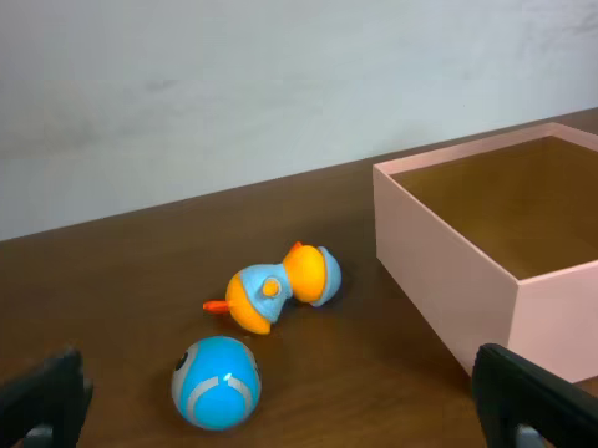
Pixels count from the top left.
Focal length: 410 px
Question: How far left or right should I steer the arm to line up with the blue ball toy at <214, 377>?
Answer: 0.042 m to the left

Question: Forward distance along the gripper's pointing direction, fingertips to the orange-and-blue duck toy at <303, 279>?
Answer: 0.220 m

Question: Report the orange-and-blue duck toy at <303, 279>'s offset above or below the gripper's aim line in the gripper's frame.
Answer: 0.122 m down

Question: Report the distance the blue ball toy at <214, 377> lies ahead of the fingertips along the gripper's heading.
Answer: 0.111 m

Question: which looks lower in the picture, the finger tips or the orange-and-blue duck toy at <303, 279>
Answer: the finger tips

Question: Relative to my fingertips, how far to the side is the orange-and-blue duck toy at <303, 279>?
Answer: 0.017 m to the right

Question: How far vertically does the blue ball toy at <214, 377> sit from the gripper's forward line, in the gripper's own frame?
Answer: 0.122 m down

